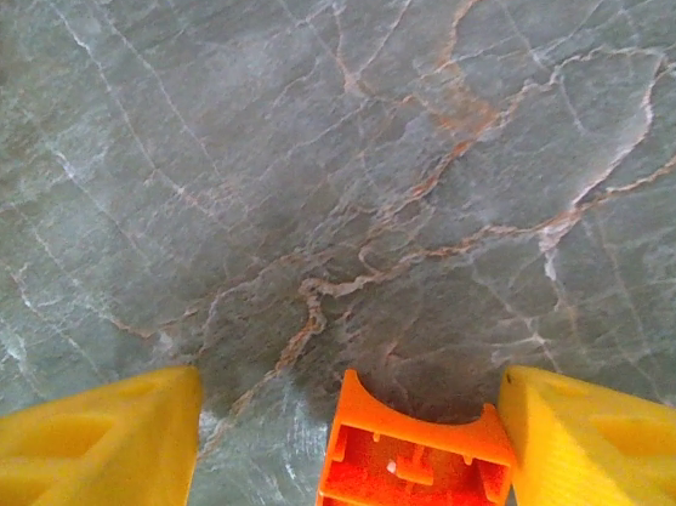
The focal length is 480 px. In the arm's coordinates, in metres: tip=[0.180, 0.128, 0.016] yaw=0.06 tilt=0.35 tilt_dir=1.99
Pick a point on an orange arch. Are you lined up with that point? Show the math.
Orange arch: at (415, 458)
Spot straight below the gripper: (351, 389)
Offset right in the picture ≈ 0.013 m
Offset up in the picture ≈ -0.009 m
Picture right, in the arm's axes = (cos(yaw), sin(yaw)) = (cos(0.06), sin(0.06)) = (0.998, 0.060)
Picture up, in the arm's axes = (-sin(yaw), cos(yaw)) = (-0.060, 0.998)
Move = offset right × picture right + offset up × picture up = 0.013 × (0.998, 0.060) + (-0.009) × (-0.060, 0.998) = (0.014, -0.008) m
New position = tip + move = (0.180, 0.128) + (0.014, -0.008) = (0.194, 0.120) m
Length of the move = √(0.014² + (-0.008)²) = 0.016 m
Lined up (within 0.02 m)? 0.016 < 0.02, so yes
